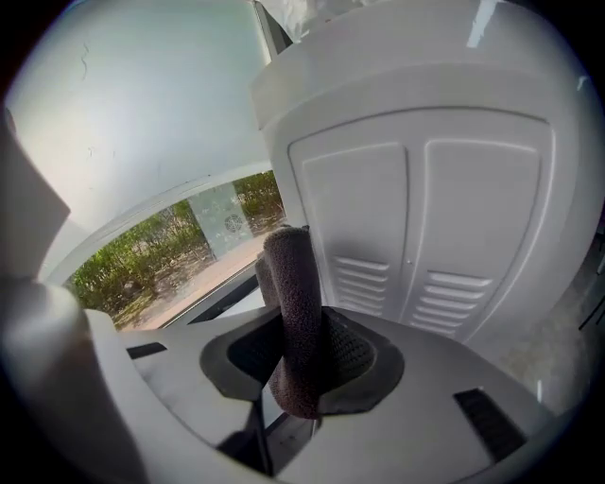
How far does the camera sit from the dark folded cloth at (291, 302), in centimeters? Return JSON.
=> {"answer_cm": 8.8}
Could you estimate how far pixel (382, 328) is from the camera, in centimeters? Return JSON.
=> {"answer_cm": 6.6}
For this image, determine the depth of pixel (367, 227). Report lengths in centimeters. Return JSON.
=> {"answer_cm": 10.3}
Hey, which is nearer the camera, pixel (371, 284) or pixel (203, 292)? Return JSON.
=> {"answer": "pixel (371, 284)"}
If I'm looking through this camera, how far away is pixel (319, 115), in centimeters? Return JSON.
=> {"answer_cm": 8.1}
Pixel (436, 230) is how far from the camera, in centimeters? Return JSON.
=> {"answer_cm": 7.3}
